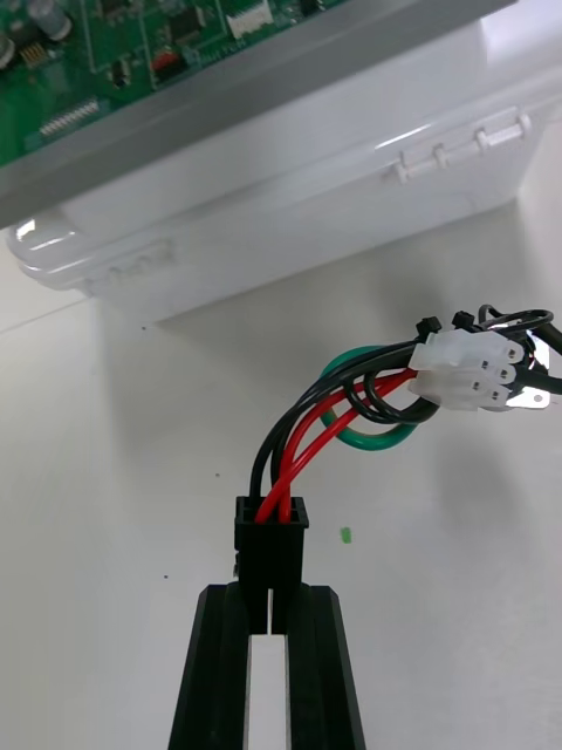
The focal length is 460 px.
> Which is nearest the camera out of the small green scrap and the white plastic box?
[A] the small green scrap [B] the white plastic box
B
